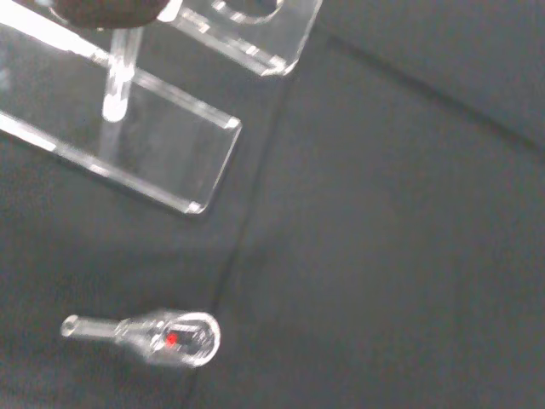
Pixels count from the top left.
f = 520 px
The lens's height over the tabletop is 0.398 m.
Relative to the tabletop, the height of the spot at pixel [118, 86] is 0.050 m.
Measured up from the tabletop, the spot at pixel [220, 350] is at 0.000 m.
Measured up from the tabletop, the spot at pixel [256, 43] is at 0.185 m.
